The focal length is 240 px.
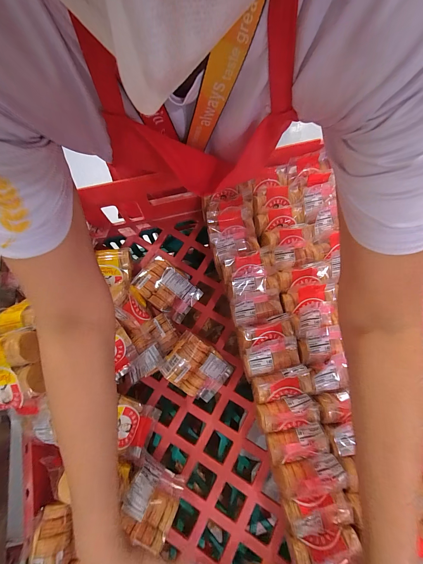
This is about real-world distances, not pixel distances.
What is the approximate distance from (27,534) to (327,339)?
50.9cm

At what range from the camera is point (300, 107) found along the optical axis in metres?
0.198

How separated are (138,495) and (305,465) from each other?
25.7 centimetres

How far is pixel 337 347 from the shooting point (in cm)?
40.8

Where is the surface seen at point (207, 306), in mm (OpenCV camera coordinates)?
(-7, 52, 508)

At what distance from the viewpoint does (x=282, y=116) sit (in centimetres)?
21.6

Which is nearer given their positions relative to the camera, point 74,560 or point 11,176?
point 11,176

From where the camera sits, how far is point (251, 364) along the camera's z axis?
15.34 inches

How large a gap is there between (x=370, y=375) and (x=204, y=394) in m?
0.294

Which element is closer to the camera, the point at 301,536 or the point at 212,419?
the point at 301,536

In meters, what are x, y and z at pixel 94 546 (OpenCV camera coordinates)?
(-0.111, 0.250, 0.231)

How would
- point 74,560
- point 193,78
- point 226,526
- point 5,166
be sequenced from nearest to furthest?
point 5,166
point 193,78
point 74,560
point 226,526

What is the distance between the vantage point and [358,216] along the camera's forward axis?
0.210 meters

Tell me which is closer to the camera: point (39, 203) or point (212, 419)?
point (39, 203)

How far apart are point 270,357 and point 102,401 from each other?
24.6 cm

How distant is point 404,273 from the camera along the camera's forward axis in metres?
0.229

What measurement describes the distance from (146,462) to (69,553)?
133 millimetres

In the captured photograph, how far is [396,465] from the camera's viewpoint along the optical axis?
0.226 meters

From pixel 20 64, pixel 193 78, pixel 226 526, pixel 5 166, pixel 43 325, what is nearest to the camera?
pixel 20 64

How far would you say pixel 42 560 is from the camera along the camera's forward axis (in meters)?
0.311

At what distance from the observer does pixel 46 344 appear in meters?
0.256

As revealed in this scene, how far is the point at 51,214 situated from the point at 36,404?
0.259 meters

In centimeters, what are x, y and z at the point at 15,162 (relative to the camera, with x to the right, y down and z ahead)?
(-13.9, -8.5, 17.4)
